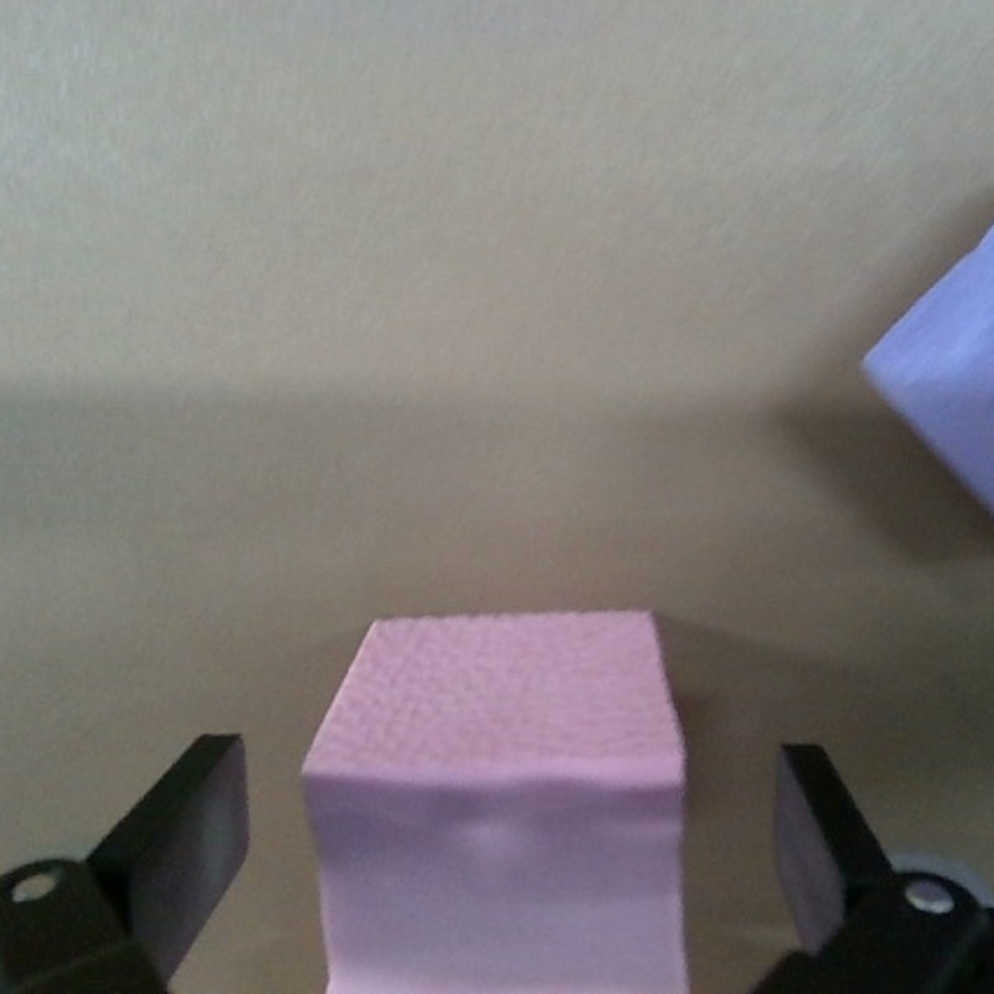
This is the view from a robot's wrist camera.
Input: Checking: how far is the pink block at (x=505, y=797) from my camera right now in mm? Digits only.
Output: 134
